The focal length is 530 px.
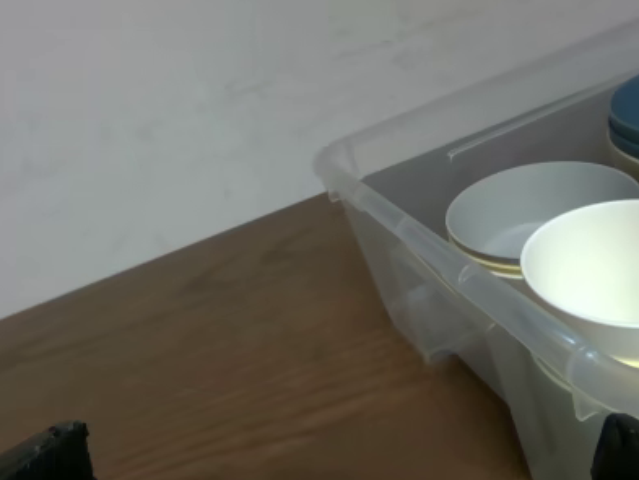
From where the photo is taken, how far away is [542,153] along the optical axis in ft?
1.308

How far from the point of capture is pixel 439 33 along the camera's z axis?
0.597 metres

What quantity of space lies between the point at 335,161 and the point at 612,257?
0.597 ft

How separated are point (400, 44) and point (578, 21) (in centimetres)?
22.7

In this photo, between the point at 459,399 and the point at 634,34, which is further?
the point at 634,34

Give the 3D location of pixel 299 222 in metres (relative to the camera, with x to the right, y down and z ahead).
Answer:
(-0.022, -0.020, 0.593)

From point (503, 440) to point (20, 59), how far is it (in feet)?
1.760

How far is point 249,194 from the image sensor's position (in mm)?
623

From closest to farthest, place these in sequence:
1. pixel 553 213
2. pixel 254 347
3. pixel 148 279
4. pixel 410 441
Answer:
pixel 410 441
pixel 553 213
pixel 254 347
pixel 148 279

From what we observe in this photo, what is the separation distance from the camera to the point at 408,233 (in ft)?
0.749

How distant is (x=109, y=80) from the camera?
54.2 cm

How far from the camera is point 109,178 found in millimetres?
580

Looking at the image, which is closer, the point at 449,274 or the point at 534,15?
the point at 449,274

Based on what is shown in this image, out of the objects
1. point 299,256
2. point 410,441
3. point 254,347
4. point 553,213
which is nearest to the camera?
point 410,441

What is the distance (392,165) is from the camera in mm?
367

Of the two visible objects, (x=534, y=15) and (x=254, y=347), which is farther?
(x=534, y=15)

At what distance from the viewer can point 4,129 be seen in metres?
0.539

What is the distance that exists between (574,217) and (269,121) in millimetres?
434

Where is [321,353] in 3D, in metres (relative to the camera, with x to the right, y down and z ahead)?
(0.001, 0.084, 0.388)

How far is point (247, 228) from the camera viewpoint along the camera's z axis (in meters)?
0.617

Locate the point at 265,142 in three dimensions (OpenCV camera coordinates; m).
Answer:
(-0.060, -0.109, 0.601)

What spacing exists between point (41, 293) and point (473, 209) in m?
0.500

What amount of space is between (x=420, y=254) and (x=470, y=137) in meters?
0.192
